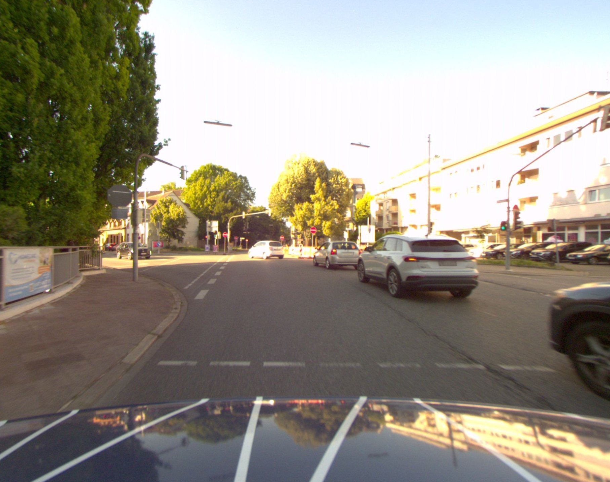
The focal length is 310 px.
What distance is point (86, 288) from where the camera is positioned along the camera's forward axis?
940 centimetres

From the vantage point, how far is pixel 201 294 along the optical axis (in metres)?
9.42

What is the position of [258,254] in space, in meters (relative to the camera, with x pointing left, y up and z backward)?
(4.15, -1.15, -26.32)

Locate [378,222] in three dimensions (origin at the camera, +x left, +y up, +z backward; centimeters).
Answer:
(-1535, 392, -6996)

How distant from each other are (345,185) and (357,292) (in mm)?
46786

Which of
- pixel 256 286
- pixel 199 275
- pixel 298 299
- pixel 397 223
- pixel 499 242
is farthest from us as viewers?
pixel 397 223

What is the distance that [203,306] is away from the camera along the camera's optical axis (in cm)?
758

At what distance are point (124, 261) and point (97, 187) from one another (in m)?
14.4

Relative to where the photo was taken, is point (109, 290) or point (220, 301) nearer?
point (220, 301)

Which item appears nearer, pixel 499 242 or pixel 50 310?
pixel 50 310

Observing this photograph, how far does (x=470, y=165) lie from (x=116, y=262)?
1683 inches

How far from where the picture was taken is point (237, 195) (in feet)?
249

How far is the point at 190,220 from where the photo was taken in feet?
197

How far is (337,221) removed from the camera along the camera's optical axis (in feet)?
171

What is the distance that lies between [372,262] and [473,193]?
38977mm

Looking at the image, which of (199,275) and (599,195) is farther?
(599,195)

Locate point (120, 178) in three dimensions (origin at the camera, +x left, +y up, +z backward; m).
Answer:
(8.46, 2.88, -12.94)

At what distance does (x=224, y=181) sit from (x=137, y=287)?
212ft

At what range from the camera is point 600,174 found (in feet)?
93.4

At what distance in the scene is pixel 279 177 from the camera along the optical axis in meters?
55.9

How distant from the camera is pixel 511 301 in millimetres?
9422

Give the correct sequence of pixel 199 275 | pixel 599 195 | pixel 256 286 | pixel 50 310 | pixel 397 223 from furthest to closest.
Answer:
pixel 397 223
pixel 599 195
pixel 199 275
pixel 256 286
pixel 50 310

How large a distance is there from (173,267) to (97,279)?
23.7ft
